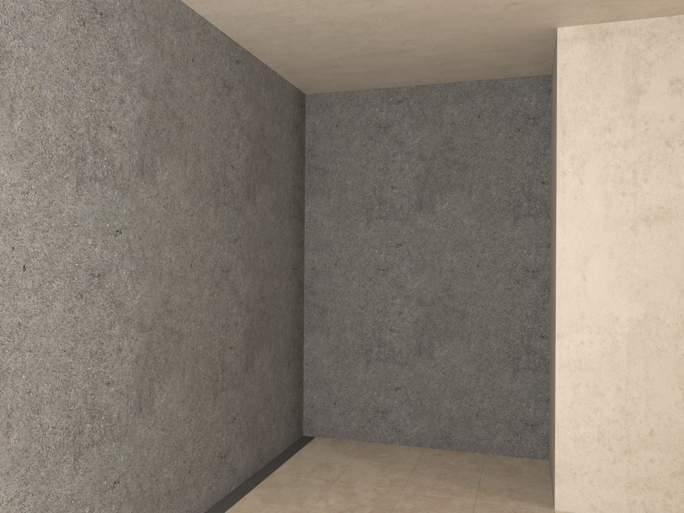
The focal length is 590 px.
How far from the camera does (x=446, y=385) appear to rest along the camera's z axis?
4.02m

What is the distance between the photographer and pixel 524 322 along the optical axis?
3876mm

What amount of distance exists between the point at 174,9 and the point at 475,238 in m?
2.32

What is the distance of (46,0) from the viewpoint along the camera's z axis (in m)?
2.00

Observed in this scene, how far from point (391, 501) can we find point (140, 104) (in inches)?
91.9

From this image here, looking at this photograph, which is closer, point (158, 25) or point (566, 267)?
point (158, 25)

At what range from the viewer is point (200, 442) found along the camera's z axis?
297 centimetres

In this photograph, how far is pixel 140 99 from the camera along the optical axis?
8.18 ft

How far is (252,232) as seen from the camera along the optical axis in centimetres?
352

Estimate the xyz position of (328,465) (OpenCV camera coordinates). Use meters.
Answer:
(-0.09, 1.31, 3.69)

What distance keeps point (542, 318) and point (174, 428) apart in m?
2.38

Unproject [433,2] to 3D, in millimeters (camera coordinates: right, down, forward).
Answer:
(431, -1193, 2779)

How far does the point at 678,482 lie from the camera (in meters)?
2.89

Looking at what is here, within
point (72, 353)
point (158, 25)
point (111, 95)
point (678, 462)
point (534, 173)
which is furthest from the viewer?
point (534, 173)

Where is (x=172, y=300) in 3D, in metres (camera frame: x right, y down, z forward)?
(-0.78, 0.20, 2.73)

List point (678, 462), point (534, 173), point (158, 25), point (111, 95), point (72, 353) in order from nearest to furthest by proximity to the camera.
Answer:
point (72, 353)
point (111, 95)
point (158, 25)
point (678, 462)
point (534, 173)

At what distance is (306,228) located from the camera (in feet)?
14.2

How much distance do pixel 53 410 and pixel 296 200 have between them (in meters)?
2.42

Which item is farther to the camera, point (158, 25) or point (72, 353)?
point (158, 25)

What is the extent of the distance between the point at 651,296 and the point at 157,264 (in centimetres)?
237

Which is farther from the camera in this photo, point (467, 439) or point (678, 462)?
point (467, 439)

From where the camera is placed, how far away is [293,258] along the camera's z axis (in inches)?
163

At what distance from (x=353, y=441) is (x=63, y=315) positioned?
8.56 ft
